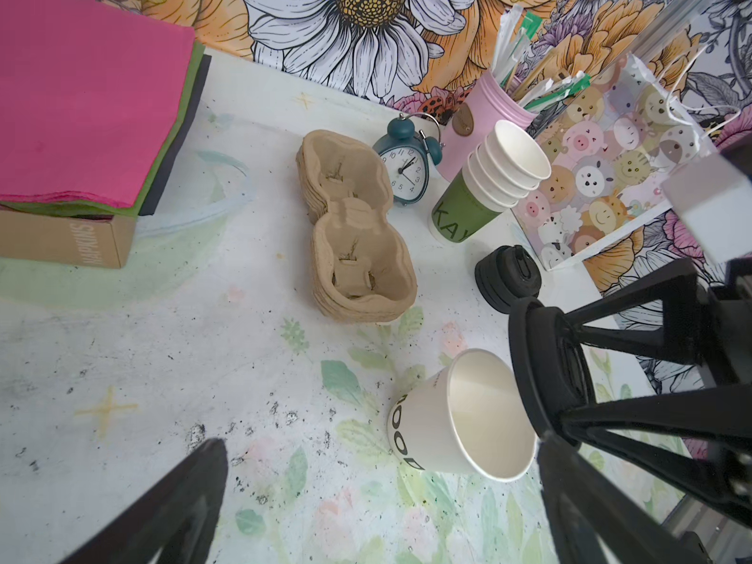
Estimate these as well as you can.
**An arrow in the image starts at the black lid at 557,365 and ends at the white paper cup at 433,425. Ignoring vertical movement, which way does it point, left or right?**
Left.

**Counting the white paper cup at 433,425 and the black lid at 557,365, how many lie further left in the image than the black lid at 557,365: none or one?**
One.

